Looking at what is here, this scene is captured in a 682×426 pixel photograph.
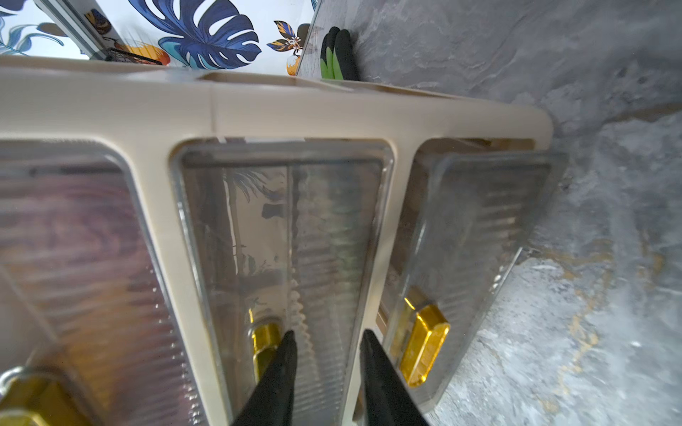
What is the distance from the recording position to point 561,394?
115 millimetres

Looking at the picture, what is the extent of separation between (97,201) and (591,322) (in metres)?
0.184

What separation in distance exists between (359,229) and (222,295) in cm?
5.2

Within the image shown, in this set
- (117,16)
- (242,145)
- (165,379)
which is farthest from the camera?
(117,16)

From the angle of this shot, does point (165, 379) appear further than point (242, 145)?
Yes

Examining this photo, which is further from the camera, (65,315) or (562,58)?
(562,58)

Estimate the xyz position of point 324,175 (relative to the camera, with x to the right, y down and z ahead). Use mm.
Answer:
(-2, -10, 74)

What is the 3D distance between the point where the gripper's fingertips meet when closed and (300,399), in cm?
4.9

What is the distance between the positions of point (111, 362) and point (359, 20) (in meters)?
0.323

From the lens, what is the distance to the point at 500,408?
14.5cm

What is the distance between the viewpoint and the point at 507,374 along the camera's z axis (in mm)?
140

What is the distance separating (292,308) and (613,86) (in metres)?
0.147

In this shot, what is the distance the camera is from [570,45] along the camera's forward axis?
0.333 feet

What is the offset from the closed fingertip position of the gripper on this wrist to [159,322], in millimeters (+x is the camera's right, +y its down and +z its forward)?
(-59, -14, -13)

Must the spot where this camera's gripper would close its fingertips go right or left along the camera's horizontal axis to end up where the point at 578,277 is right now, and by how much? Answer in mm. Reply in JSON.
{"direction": "right", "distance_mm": 110}

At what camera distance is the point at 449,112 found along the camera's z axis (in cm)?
8.2

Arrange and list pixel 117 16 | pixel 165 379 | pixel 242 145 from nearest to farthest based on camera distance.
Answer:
pixel 242 145 < pixel 165 379 < pixel 117 16

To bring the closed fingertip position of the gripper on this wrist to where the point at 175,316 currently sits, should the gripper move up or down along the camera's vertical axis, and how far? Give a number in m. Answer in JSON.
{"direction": "up", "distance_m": 0.017}

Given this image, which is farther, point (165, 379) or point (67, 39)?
point (67, 39)

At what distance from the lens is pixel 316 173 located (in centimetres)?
7.3

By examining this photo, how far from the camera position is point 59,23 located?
1.324 ft

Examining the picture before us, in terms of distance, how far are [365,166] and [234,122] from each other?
0.040 meters

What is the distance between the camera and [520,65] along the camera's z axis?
0.393ft

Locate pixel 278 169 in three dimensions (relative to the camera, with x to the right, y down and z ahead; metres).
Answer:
(-0.015, -0.011, 0.070)

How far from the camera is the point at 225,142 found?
0.064 meters

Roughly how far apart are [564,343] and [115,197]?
18.5 centimetres

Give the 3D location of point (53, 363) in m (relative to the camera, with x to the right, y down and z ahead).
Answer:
(-0.089, 0.047, 0.077)
